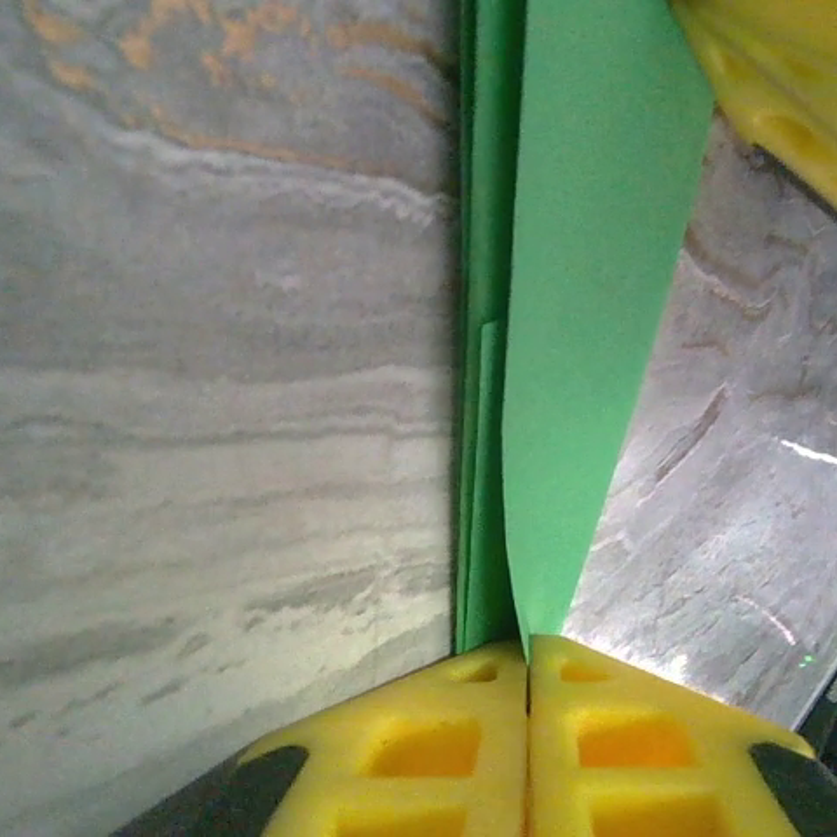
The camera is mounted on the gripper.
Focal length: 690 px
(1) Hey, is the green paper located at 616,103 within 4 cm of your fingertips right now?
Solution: Nope.
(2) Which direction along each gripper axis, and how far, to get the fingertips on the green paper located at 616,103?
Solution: Right by 0.9 cm, then up by 7.1 cm, then forward by 1.0 cm.
